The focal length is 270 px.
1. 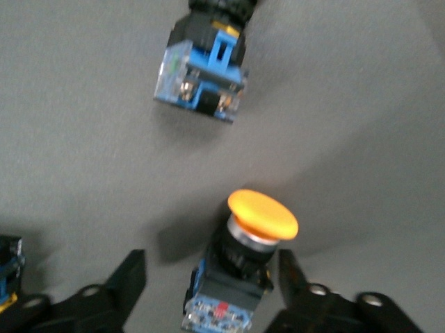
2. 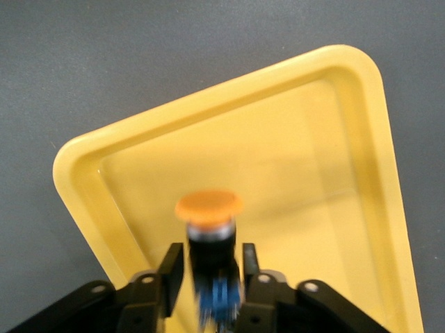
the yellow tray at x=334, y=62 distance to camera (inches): 7.5
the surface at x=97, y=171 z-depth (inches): 9.2
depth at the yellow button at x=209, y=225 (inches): 6.3
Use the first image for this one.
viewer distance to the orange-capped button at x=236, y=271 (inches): 5.5
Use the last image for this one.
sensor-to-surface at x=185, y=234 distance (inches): 10.3
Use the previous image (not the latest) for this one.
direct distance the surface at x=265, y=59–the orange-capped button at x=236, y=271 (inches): 4.4
